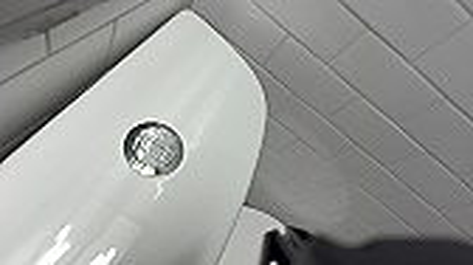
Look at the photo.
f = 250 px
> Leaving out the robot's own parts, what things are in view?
White toilet tank lid, round chrome button, pale rectangular tiles
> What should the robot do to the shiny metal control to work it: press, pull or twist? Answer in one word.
Press
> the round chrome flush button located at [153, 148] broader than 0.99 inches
Yes.
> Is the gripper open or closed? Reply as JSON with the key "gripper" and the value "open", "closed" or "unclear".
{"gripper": "unclear"}
